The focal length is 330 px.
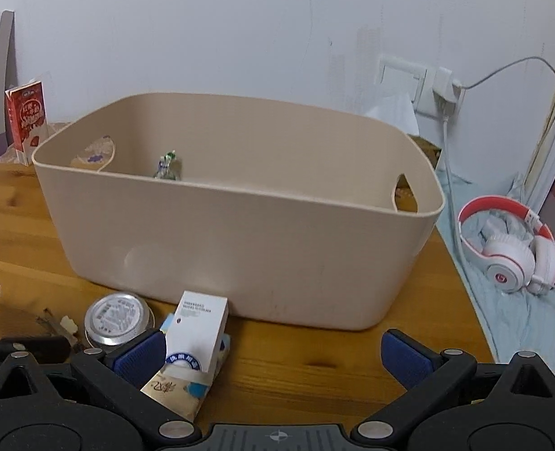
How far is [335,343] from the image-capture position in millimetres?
241

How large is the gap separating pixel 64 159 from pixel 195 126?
0.158 m

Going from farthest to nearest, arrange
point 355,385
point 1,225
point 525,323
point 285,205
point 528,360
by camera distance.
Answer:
point 525,323 > point 1,225 > point 355,385 > point 285,205 > point 528,360

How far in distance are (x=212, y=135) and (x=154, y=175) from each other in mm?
88

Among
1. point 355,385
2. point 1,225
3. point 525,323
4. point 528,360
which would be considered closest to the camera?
point 528,360

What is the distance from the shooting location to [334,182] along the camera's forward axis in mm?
372

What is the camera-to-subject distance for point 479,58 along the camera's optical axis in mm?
488

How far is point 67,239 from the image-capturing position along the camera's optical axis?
0.730ft

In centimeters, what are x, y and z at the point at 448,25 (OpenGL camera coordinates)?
(30.0, 36.2, -46.6)

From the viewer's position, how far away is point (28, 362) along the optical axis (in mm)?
69

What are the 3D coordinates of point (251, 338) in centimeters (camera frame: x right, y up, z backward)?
(-1.9, -8.2, -23.7)

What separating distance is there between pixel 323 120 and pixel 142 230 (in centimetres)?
22.8

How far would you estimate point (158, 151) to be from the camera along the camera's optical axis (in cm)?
37.5

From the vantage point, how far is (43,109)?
423mm

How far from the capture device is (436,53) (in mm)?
501

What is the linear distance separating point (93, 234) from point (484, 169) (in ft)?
2.301

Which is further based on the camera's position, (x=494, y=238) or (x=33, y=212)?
(x=494, y=238)

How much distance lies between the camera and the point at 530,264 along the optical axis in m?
0.381

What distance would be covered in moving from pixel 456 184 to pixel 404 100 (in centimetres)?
22.1

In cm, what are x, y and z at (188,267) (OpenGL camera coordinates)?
(-5.7, -2.6, -21.2)

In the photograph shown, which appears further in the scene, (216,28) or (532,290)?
(216,28)

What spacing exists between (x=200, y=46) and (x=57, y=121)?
0.379 metres

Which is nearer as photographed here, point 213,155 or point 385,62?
point 213,155
